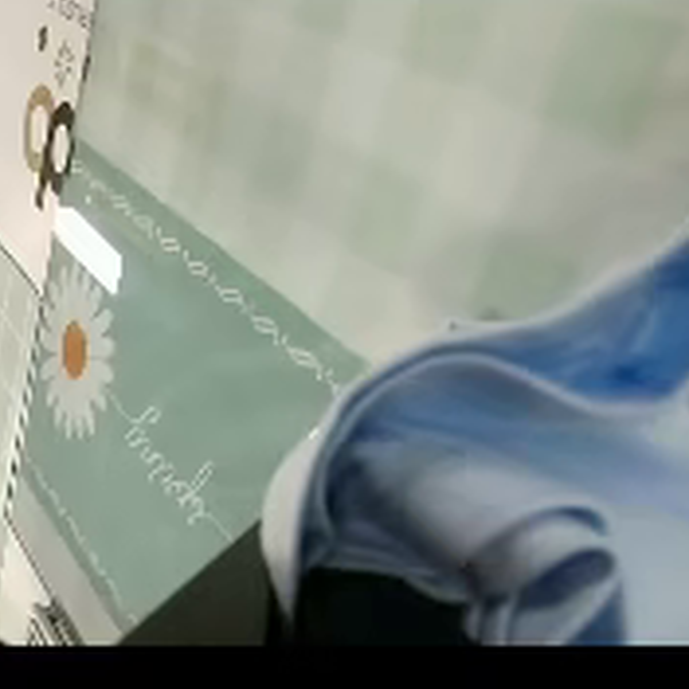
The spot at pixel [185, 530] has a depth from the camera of 50.9cm.
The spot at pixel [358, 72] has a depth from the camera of 38.7cm.
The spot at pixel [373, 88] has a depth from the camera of 38.1cm.
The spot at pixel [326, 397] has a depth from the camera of 40.9cm.
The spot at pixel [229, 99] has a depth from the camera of 46.6cm.
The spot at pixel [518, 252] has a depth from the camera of 32.5cm.
